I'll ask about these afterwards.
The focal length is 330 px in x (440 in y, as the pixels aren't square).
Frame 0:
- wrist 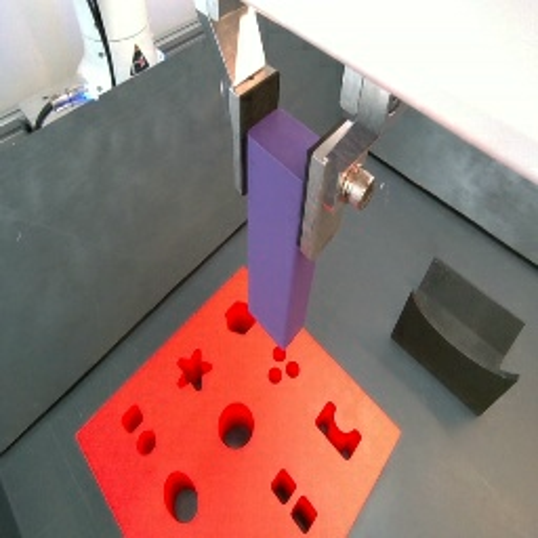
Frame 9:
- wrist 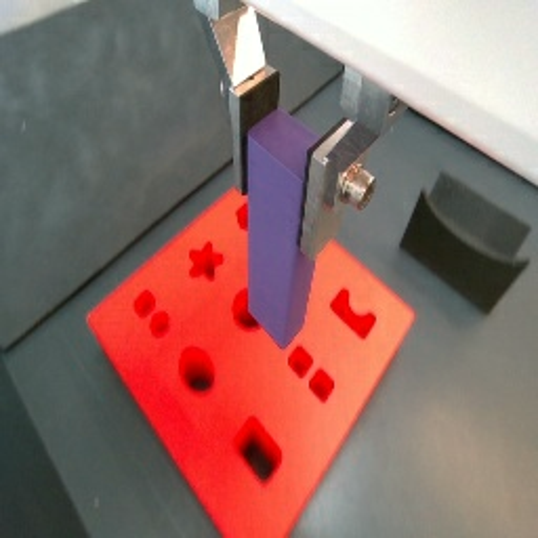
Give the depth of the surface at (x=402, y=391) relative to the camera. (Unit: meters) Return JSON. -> {"result_m": 0.341}
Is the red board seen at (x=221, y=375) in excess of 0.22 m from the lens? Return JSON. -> {"result": true}
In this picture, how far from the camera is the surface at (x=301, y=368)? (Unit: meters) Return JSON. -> {"result_m": 0.326}
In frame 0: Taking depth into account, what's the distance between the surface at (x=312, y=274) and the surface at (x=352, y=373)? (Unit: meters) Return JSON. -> {"result_m": 0.258}
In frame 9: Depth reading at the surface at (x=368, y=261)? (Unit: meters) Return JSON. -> {"result_m": 0.423}
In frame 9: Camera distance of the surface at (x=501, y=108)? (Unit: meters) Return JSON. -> {"result_m": 0.059}
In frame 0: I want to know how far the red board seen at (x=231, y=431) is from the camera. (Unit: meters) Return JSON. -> {"result_m": 0.368}
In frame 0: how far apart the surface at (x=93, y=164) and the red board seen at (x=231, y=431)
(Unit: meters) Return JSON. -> {"result_m": 0.292}
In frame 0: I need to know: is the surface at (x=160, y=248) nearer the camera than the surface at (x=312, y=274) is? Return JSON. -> {"result": false}
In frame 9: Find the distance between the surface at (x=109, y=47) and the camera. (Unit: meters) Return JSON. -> {"result_m": 0.396}
